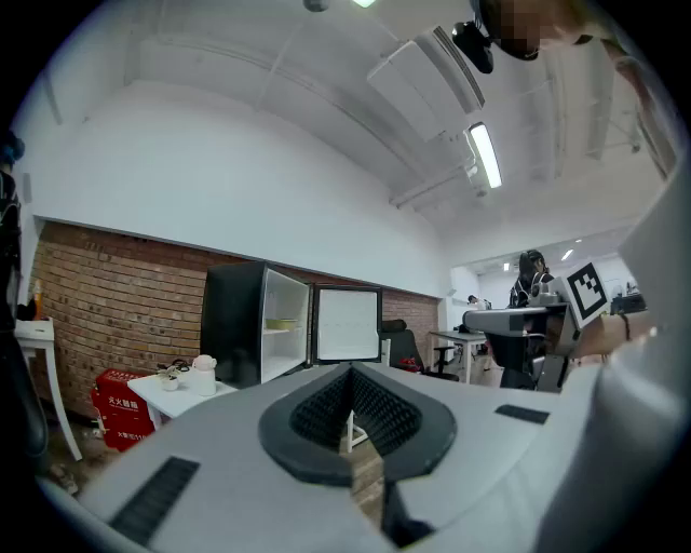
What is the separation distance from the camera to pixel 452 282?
3.095m

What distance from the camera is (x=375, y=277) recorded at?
184.5 cm

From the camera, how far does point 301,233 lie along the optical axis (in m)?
1.332

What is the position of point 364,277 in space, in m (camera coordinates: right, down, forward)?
(0.192, -0.001, 1.735)

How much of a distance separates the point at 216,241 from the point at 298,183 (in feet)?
2.932

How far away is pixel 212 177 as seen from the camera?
0.892 meters

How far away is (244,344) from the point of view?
1.626 feet

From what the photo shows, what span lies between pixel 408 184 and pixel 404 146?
723mm

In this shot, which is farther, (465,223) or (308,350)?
(465,223)

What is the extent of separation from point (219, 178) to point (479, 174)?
3.169 m

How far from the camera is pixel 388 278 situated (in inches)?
78.34

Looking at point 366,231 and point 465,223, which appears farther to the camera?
point 465,223

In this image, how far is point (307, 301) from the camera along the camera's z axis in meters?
0.897

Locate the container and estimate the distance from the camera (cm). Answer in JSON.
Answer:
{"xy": [282, 323], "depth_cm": 68.9}

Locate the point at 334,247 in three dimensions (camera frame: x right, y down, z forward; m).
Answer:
(-0.118, -0.280, 1.536)

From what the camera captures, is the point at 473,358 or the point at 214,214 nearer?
the point at 214,214

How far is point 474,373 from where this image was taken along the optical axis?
2.189 meters

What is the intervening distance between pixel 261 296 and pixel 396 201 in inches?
95.86
